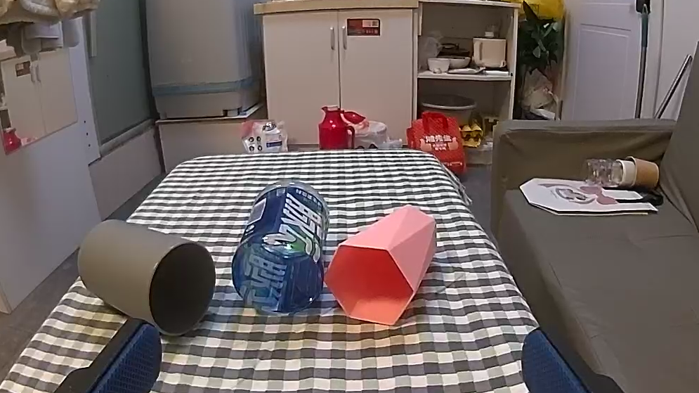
Operator: Measure the width of the blue bottle from the image. A rough figure will do. Tell me briefly.
Robot: Looks like 60 mm.
Operator: For this image, determine the depth of the grey cup. A rough figure will do. Tell me briefly.
Robot: 264 mm, roughly.
Operator: How far away from the viewer does the blue bottle sit? A rough figure will do. Answer in a sentence.
Robot: The blue bottle sits about 293 mm away.
